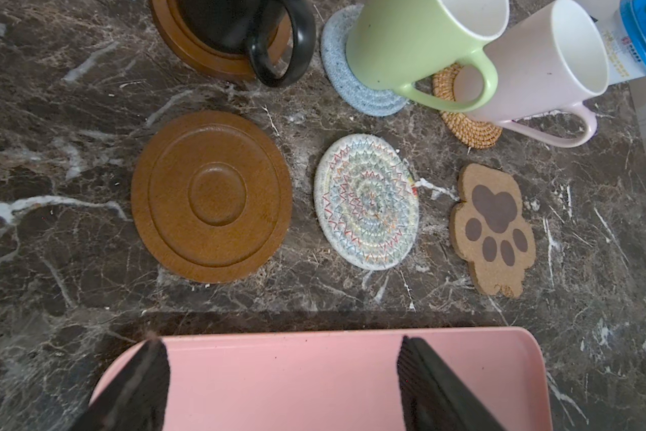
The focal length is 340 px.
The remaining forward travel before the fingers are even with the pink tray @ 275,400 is 0.073 m.
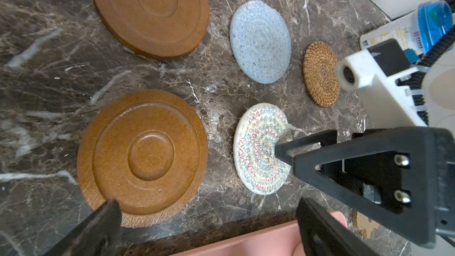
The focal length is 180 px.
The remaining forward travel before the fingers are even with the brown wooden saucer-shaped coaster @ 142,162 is 0.057 m.
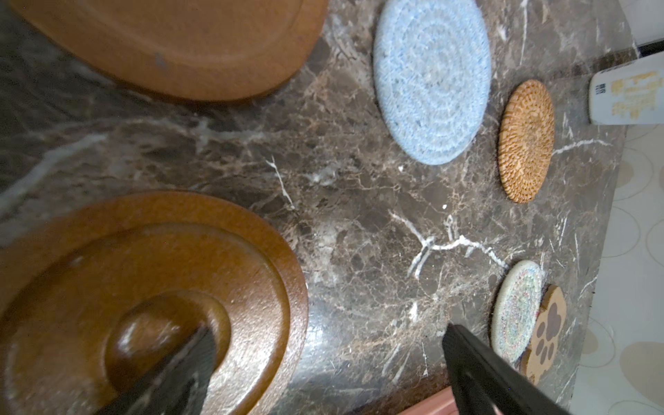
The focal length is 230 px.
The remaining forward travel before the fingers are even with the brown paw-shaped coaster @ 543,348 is 0.138 m.
